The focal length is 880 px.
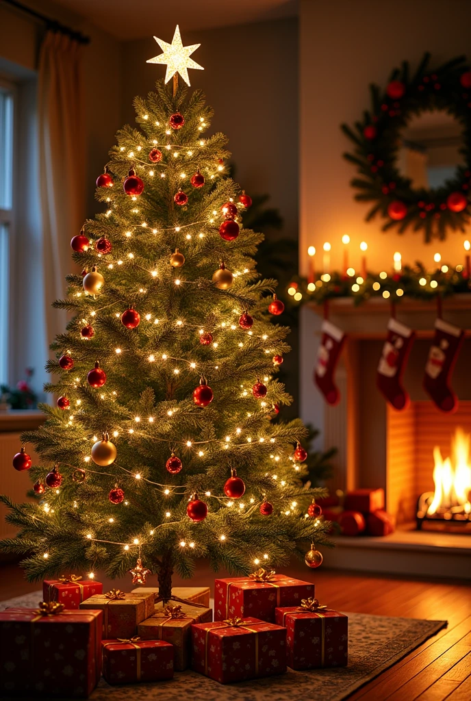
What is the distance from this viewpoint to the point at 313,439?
5.05 meters

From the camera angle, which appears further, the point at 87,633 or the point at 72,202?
the point at 72,202

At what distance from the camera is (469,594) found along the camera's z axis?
4062 millimetres

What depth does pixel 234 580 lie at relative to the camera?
3.10 meters

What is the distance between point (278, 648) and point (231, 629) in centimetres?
17

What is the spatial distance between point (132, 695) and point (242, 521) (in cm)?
68

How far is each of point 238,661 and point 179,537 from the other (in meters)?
0.44

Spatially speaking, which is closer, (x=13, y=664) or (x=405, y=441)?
(x=13, y=664)

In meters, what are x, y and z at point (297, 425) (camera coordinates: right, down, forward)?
(0.23, 0.28, 3.27)

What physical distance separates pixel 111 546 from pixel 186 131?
1505 mm

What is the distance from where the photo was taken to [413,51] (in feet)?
16.1

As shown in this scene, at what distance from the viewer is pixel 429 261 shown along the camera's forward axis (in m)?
4.86

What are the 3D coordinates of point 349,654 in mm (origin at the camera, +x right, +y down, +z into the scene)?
(395, 1052, 3051)

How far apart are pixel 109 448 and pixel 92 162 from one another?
356cm

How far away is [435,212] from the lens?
4801 millimetres

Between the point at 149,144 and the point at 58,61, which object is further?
the point at 58,61

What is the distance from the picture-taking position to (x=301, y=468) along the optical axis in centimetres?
334

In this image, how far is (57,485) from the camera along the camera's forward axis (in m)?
2.87

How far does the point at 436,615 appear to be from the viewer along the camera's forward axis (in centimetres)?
364

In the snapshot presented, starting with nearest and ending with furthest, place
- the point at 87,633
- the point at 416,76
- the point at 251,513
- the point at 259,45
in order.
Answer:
the point at 87,633
the point at 251,513
the point at 416,76
the point at 259,45

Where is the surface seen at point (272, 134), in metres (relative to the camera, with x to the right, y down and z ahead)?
(0.24, -1.41, 5.75)

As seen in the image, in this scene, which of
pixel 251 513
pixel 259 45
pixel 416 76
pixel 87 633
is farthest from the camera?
pixel 259 45

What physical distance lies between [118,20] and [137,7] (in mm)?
321
